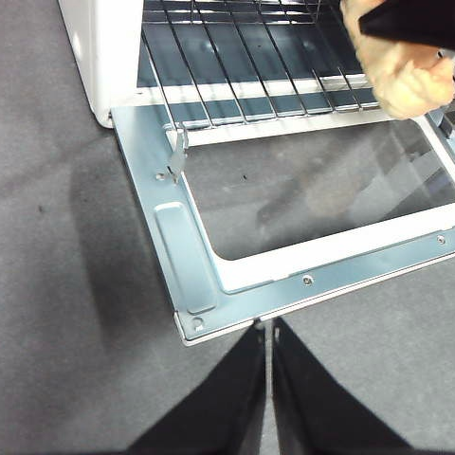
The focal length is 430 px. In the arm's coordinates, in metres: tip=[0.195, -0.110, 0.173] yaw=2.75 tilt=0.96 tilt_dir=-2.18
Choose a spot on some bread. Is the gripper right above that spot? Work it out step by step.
Bread: pixel (405, 80)
Where the gripper would land: (192, 407)
Gap right in the image ≈ 0.106 m
Gap up in the image ≈ 0.191 m
Image right, in the arm's axes = (cos(yaw), sin(yaw)) = (cos(2.75), sin(2.75)) = (-0.924, 0.382)
Image up, in the arm's axes = (-sin(yaw), cos(yaw)) = (-0.382, -0.924)
Move = gap right · image right + gap up · image up = 0.106 · (-0.924, 0.382) + 0.191 · (-0.382, -0.924) = (-0.171, -0.136) m
Target = tip + move = (0.195, -0.110) + (-0.171, -0.136) = (0.024, -0.246) m
Distance to move = √((-0.171)² + (-0.136)²) = 0.218 m
Lined up (within 0.02 m)? 0.218 ≥ 0.02, so no
